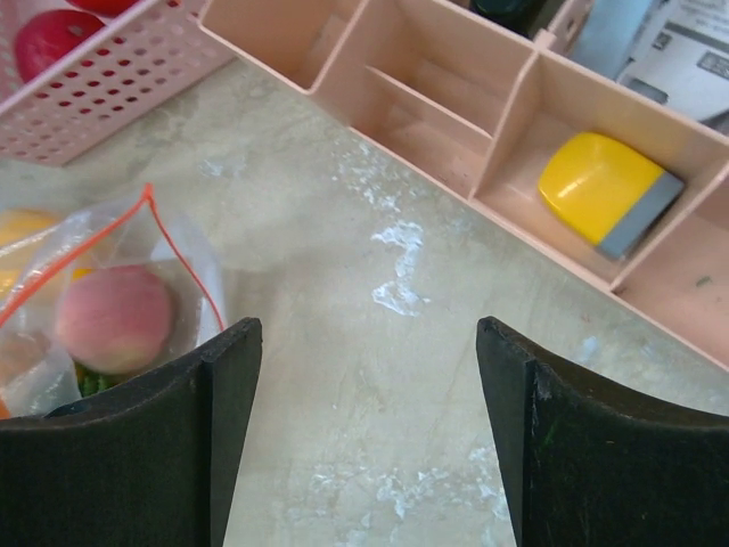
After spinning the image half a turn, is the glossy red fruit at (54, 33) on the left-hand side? no
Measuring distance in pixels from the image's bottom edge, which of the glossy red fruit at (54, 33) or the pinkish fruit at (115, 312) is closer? the pinkish fruit
